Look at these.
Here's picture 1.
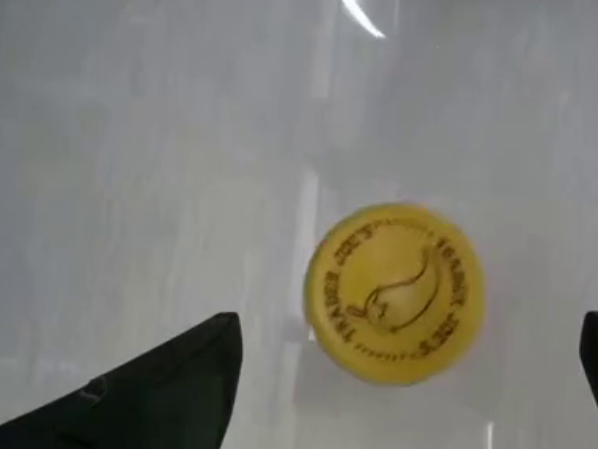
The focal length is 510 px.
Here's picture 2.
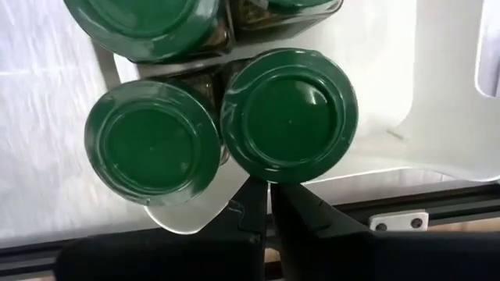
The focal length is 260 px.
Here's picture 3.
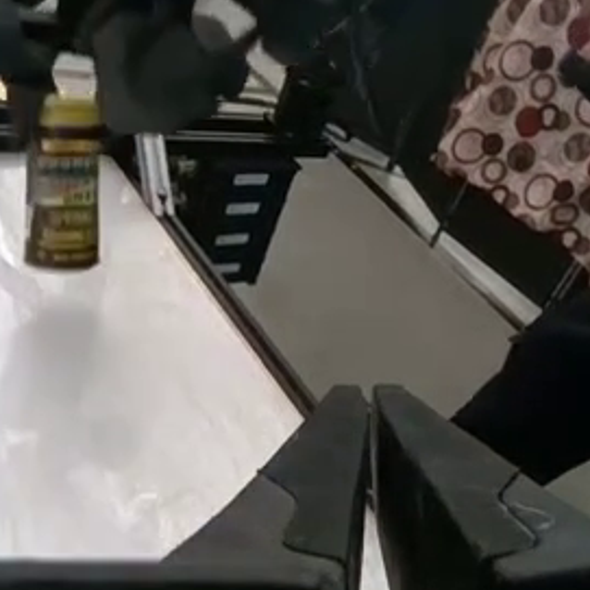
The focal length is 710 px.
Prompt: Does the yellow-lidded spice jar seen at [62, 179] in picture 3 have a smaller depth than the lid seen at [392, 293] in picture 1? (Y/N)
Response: N

